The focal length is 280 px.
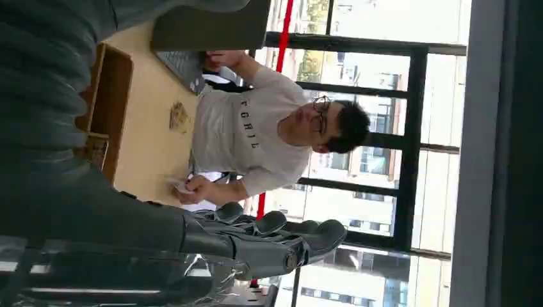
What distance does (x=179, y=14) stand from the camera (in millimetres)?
567

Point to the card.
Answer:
[177,185]

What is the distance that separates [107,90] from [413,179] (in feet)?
11.727

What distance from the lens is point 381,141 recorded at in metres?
3.458

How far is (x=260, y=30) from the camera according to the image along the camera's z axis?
516 millimetres

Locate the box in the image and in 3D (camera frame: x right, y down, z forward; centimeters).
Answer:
(105,108), at (-19.6, -5.6, 32.5)

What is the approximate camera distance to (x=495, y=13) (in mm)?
2860

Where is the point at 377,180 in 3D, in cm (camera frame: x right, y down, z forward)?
(132.8, 31.7, 348.8)

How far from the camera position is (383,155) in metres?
3.471

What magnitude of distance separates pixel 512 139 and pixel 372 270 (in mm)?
2165

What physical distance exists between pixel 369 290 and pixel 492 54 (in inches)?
121.43

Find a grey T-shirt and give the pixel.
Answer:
(240, 137)

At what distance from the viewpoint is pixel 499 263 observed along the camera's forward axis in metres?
2.781

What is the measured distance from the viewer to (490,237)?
112.70 inches

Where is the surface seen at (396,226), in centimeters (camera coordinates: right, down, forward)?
(152.4, 86.5, 337.3)

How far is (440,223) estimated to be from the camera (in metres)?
3.404

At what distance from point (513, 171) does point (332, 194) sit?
1.873 metres
